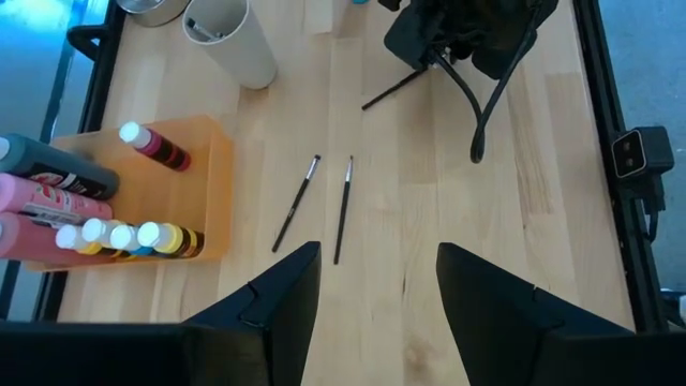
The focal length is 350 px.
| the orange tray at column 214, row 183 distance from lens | 42.9 cm |
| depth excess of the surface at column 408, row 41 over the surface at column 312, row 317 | 26.4 cm |
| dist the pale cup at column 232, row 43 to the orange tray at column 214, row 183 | 16.8 cm |
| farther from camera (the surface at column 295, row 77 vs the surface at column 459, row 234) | The surface at column 295, row 77 |
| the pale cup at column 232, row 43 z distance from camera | 40.4 cm |
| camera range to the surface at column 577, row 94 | 42.7 cm |
